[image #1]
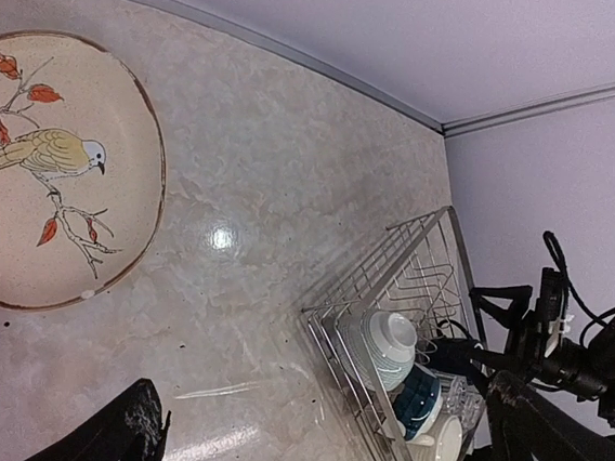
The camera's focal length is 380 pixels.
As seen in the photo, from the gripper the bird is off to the left.
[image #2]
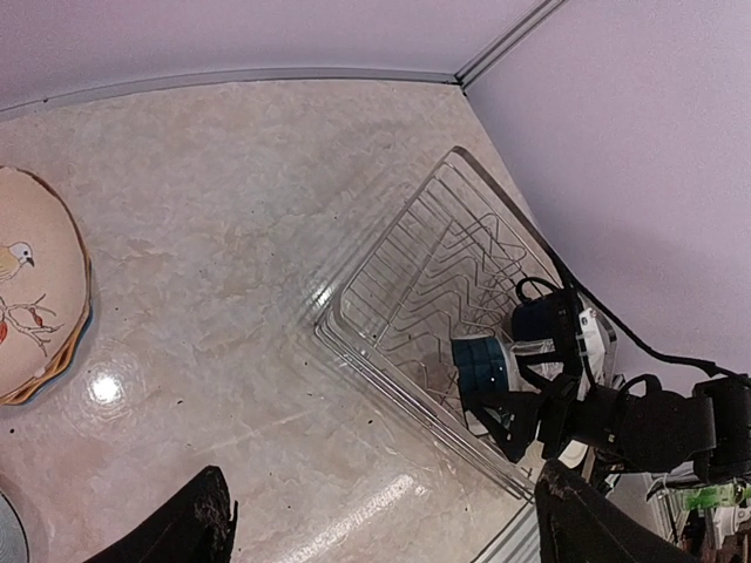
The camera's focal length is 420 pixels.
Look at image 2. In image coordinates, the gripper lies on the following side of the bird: right.
